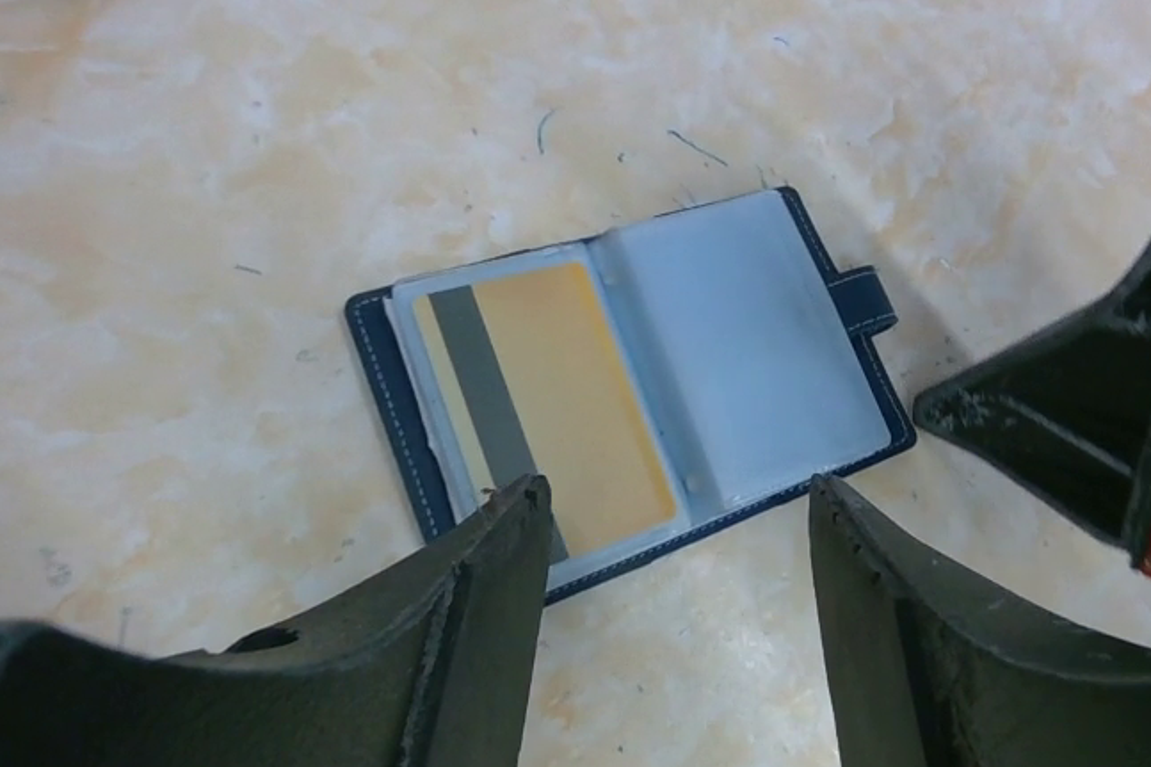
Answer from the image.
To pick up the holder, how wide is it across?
Approximately 9.9 centimetres.

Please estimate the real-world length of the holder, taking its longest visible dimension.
Approximately 16.6 centimetres.

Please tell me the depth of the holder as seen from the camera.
Approximately 24.3 centimetres.

